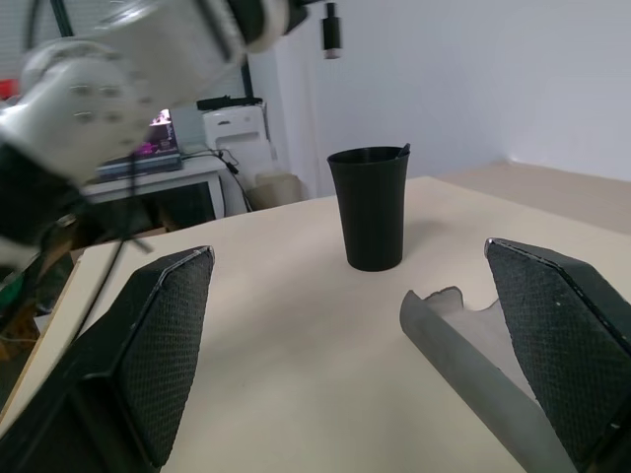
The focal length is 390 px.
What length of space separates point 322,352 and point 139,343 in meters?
0.245

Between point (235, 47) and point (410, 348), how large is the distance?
0.231m

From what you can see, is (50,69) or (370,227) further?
(370,227)

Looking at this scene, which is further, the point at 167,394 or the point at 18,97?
the point at 18,97

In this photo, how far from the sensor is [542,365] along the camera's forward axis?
3.00 inches

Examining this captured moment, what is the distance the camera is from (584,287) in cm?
6.8

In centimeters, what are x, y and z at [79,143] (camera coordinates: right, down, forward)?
(-11.2, -4.4, 18.6)

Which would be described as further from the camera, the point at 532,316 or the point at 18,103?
the point at 18,103

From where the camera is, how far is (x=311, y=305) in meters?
0.355

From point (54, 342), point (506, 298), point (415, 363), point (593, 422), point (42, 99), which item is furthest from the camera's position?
point (54, 342)

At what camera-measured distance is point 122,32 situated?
179mm

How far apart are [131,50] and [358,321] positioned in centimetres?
24.6

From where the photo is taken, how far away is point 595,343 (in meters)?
0.062

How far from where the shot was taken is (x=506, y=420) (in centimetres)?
20.0

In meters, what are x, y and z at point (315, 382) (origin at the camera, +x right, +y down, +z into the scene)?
(0.002, 0.101, 0.265)

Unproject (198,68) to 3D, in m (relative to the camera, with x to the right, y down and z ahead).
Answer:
(-0.059, -0.087, 0.203)

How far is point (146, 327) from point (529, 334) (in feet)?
0.244

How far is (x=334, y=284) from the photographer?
0.389 metres

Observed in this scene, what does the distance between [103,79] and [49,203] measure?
0.225 feet

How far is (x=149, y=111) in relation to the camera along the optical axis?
199 mm

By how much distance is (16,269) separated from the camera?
19.8cm

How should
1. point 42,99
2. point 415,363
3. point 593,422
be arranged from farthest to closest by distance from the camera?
point 415,363, point 42,99, point 593,422

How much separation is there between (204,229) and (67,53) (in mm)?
437
